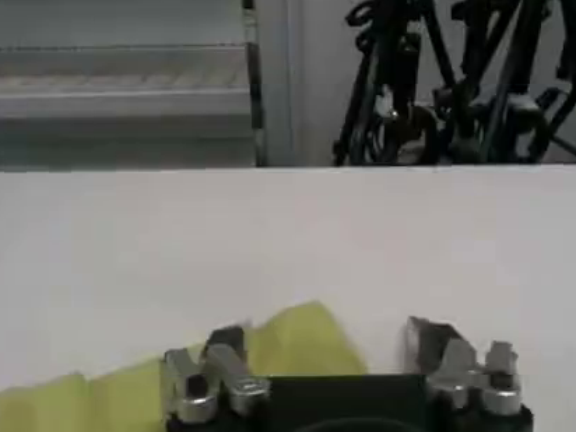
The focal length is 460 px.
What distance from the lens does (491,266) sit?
10.39 inches

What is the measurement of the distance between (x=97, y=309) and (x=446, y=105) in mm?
814

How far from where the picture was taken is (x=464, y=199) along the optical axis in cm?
33.3

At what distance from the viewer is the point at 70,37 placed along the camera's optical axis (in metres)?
1.15

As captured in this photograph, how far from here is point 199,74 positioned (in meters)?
0.93

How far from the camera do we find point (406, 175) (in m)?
0.37

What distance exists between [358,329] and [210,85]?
0.71 metres

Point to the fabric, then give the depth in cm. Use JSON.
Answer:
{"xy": [304, 339], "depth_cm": 22.5}

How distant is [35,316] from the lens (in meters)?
0.25

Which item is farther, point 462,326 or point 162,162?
point 162,162

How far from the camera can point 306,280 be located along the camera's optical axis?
0.867 feet

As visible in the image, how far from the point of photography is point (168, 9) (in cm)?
109.5

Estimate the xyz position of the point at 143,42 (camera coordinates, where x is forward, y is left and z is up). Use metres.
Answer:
(1.138, 0.339, 0.408)

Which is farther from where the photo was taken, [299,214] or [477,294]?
[299,214]

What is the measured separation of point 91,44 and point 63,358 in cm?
110.1

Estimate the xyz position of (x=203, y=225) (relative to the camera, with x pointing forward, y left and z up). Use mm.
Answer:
(322, 57, -7)

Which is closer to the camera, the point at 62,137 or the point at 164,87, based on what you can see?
the point at 164,87

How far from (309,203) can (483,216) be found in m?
0.12
